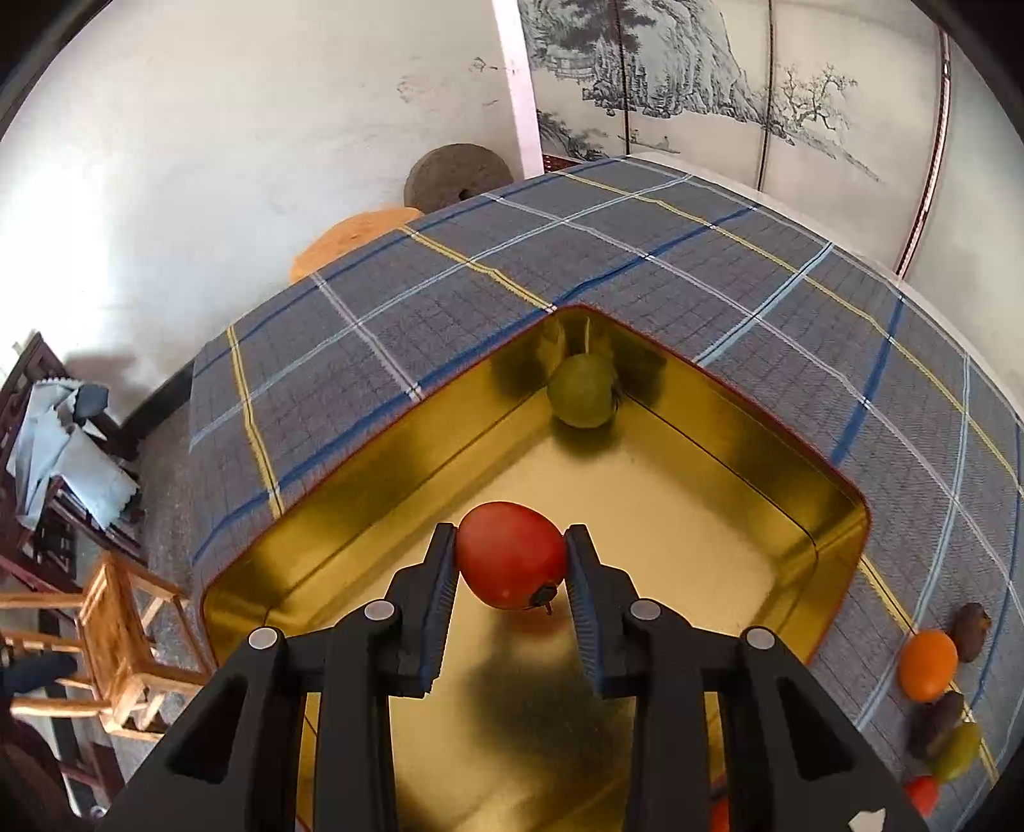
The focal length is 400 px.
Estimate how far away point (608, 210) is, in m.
0.35
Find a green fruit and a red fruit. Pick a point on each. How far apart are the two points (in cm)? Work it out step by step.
Green fruit: pixel (581, 388), depth ≈ 18.4 cm
Red fruit: pixel (510, 553), depth ≈ 9.8 cm
Gap in the image plane ≈ 6.2 cm
Depth gap = 18.4 − 9.8 = 8.6 cm
Distance = √(gap in the image plane² + depth gap²) = √(6.2² + 8.6²) = 10.6 cm
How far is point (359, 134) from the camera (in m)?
1.06
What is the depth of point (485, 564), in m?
0.10
